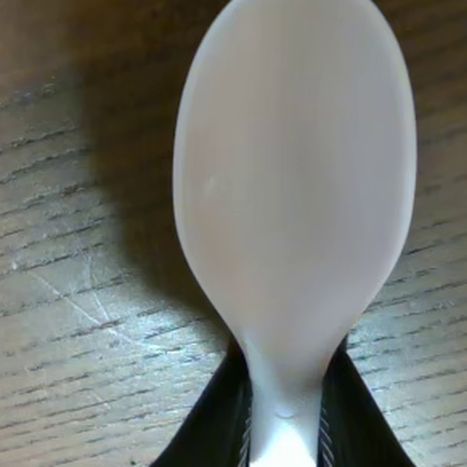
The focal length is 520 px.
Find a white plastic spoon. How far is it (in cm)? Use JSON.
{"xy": [296, 121], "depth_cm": 7.2}
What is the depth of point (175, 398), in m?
0.10
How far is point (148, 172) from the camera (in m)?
0.08
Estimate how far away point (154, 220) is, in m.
0.08
